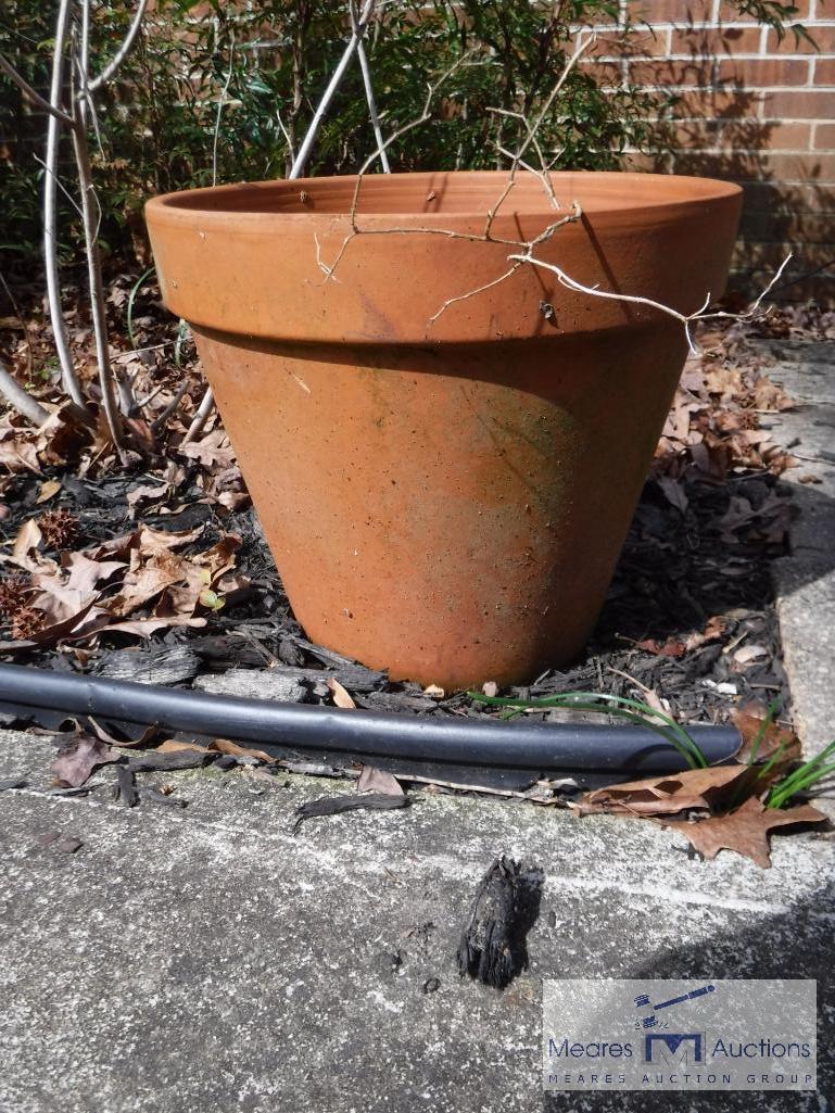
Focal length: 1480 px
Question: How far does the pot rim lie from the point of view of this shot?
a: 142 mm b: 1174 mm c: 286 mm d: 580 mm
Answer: b: 1174 mm

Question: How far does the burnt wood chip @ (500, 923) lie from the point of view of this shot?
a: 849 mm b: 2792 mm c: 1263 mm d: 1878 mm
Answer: a: 849 mm

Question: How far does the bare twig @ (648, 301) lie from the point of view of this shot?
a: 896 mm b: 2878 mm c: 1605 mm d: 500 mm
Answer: a: 896 mm

